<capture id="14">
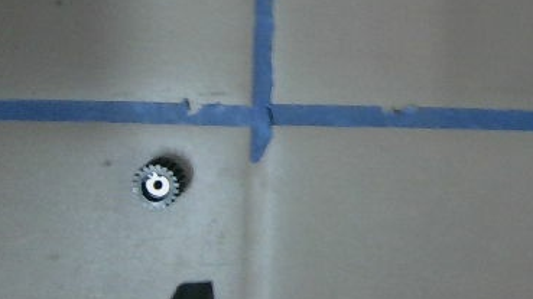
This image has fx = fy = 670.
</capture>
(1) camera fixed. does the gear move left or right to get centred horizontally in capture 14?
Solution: Right.
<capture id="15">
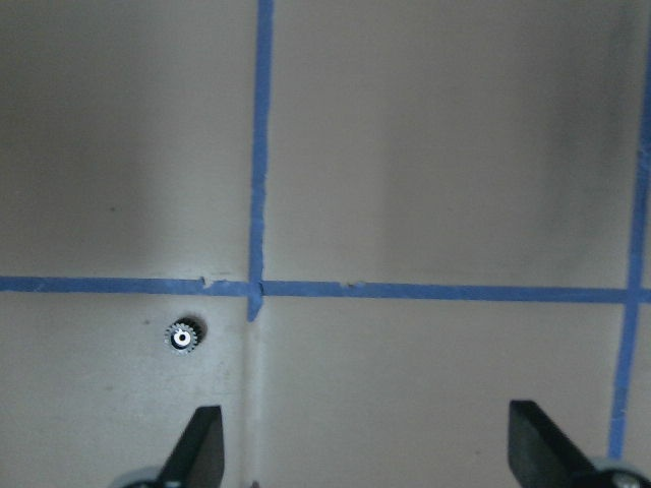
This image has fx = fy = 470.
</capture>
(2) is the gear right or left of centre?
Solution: Left.
